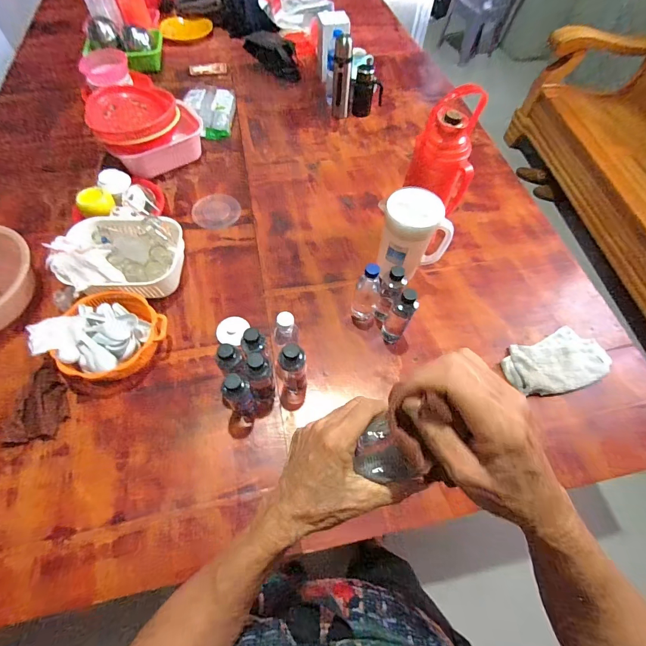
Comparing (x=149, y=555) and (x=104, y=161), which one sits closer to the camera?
(x=149, y=555)

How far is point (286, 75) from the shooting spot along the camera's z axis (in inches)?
56.19

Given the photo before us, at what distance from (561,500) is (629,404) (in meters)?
0.81

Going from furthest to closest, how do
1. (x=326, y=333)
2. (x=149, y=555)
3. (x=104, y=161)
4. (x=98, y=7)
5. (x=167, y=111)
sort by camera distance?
1. (x=98, y=7)
2. (x=104, y=161)
3. (x=167, y=111)
4. (x=326, y=333)
5. (x=149, y=555)

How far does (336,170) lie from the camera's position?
1178 millimetres

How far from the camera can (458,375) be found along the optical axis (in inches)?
8.32

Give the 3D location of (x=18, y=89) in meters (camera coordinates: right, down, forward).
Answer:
(-1.206, -0.923, 1.386)

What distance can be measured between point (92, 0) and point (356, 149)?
1365 millimetres

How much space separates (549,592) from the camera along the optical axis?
25.4 centimetres

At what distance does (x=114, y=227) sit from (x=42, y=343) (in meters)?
0.32

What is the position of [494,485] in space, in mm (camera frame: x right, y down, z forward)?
(100, 95, 205)

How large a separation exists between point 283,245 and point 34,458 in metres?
0.75

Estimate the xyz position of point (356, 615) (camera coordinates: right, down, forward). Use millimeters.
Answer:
(34, 305, 365)

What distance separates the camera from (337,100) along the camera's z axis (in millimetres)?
1243

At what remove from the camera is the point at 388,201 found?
0.78m

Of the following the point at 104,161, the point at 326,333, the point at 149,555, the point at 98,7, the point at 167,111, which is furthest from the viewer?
the point at 98,7

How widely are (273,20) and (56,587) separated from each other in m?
2.05

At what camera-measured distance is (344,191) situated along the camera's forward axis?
1127 millimetres

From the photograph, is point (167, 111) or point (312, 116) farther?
point (312, 116)

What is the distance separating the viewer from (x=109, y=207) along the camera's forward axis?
1019 millimetres

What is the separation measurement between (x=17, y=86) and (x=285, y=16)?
114.9cm

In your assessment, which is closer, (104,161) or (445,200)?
(445,200)

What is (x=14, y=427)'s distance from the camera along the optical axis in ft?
2.39
